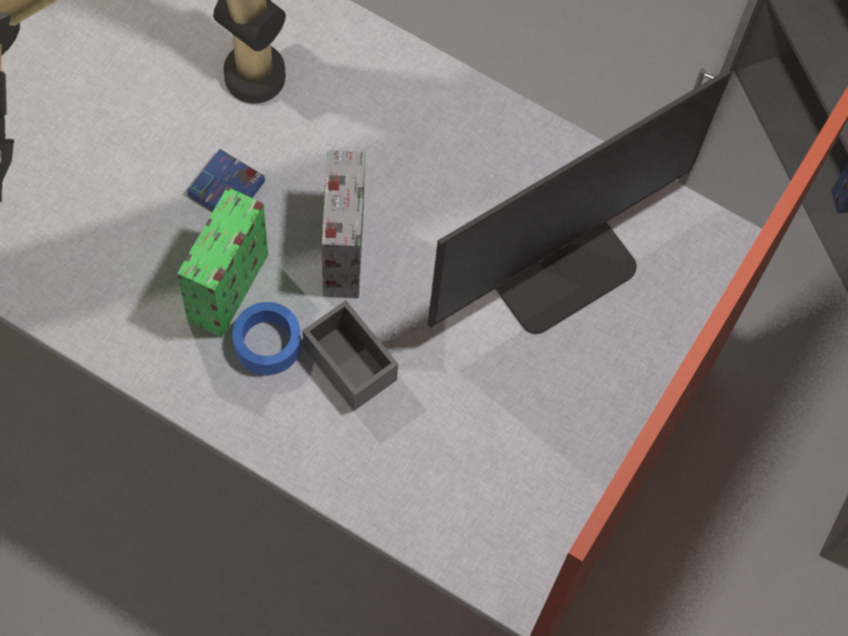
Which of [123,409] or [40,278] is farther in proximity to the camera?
[123,409]

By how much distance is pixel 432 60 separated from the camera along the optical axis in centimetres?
304.8

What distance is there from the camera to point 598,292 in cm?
288.9

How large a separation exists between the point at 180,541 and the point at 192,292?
0.805 meters

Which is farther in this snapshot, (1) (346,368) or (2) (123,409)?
(2) (123,409)

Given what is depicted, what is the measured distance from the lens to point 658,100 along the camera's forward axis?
12.365 ft

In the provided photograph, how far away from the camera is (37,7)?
2.479 metres

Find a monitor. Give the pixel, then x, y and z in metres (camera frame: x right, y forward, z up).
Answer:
[566,219], at (0.217, 2.731, 0.149)

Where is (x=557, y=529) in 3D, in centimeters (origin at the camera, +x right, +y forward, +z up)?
(20.5, 275.0, -32.4)

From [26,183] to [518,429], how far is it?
2.945 feet

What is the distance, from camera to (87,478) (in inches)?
134.27

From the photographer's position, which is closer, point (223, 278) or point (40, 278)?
point (223, 278)

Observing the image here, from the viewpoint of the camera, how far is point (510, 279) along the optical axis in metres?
2.817

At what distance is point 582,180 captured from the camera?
8.601 ft

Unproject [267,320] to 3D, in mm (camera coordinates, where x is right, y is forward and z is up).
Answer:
(-249, 2850, -3)

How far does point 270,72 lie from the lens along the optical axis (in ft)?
9.777

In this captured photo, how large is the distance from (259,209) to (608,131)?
1.219 m

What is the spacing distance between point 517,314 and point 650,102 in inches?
41.49
